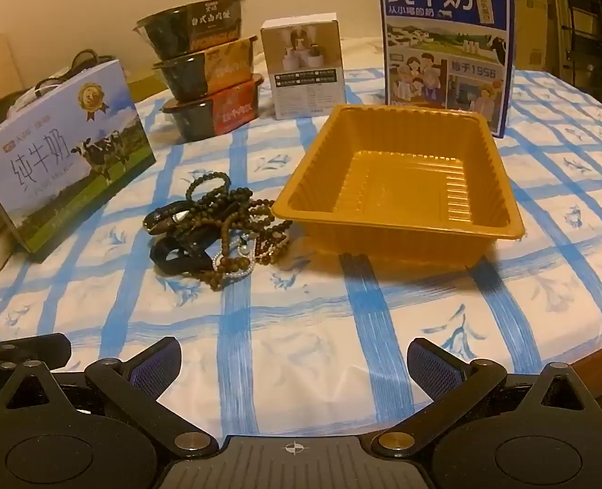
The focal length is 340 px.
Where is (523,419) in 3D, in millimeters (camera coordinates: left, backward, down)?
(-46, -54, 35)

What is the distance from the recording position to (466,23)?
41.3 cm

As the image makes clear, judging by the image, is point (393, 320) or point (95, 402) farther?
point (393, 320)

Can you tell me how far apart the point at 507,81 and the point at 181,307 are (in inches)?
21.73

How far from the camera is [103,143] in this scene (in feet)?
1.521

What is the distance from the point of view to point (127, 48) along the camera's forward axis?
109.4 cm

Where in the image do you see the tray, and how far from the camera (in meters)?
(397,234), 0.287 meters

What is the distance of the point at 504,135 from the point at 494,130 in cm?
2.3

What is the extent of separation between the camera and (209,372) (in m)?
0.254

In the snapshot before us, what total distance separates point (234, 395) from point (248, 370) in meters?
0.023

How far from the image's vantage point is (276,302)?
30.0cm

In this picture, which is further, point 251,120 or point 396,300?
point 251,120

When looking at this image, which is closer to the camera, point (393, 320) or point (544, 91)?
point (393, 320)

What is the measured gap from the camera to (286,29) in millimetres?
508

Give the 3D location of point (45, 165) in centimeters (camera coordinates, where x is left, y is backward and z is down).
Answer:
(35.7, -38.3, -11.5)

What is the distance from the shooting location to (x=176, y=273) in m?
0.342

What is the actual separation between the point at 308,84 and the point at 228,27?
17.9 cm

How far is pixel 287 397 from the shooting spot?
0.232m
